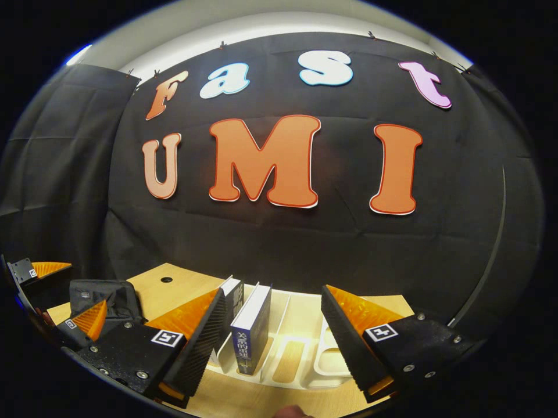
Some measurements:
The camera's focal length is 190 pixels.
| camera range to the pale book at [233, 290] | 30 centimetres |
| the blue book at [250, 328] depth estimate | 19 centimetres |
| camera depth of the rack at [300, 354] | 31 centimetres |
